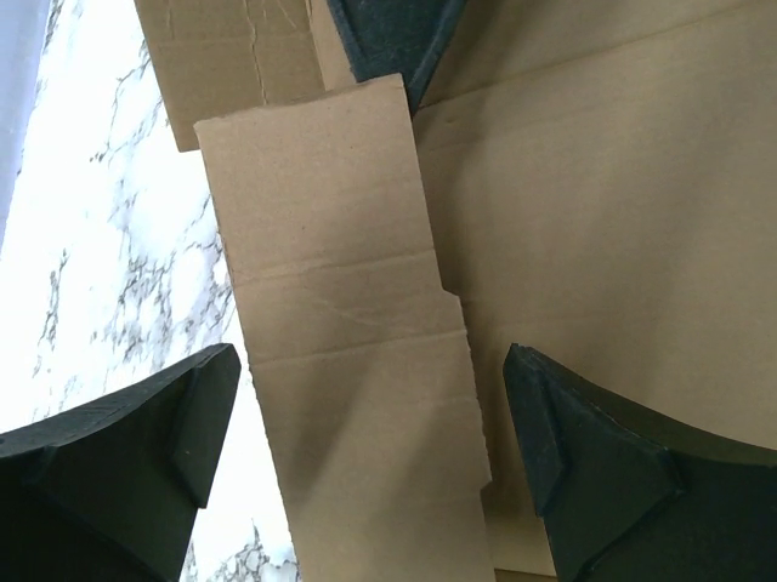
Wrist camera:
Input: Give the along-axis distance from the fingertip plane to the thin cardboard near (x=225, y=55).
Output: Roughly 8.6 cm.
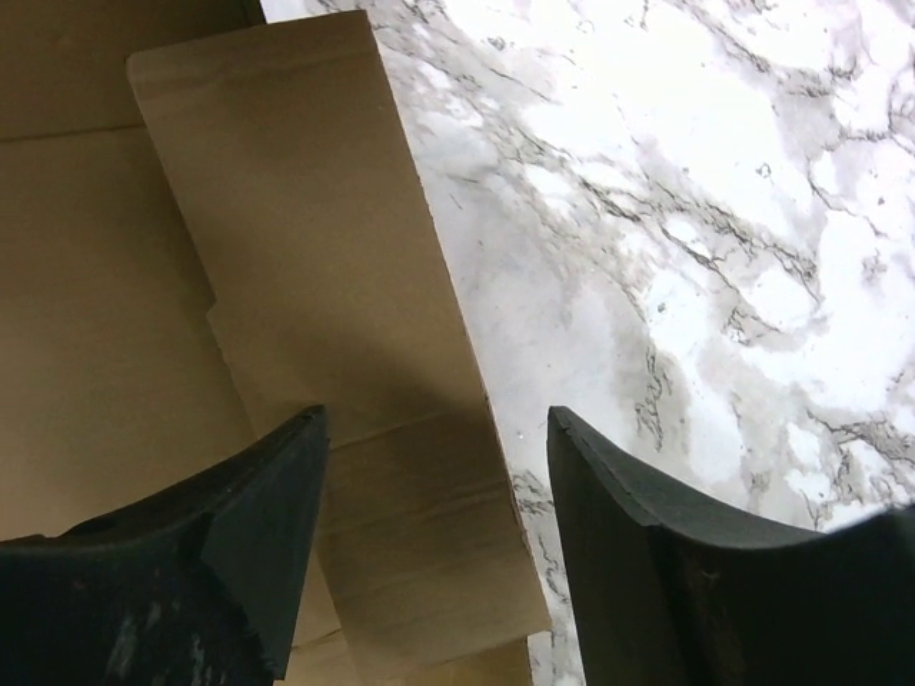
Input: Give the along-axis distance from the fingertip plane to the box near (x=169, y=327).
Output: Roughly 3.5 cm.
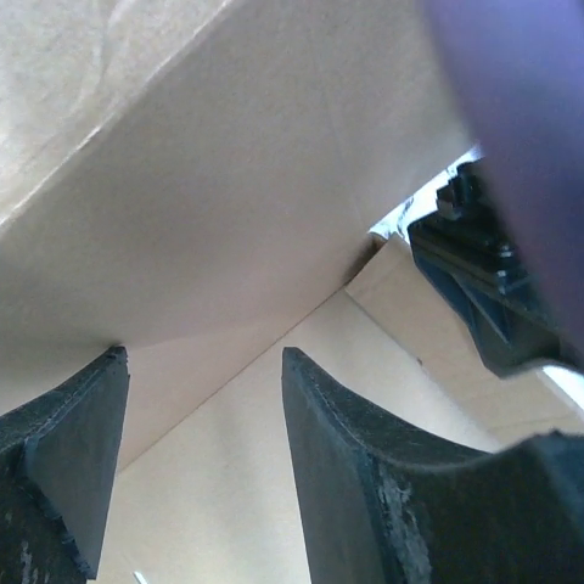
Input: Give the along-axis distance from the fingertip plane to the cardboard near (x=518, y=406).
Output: Roughly 2.4 cm.
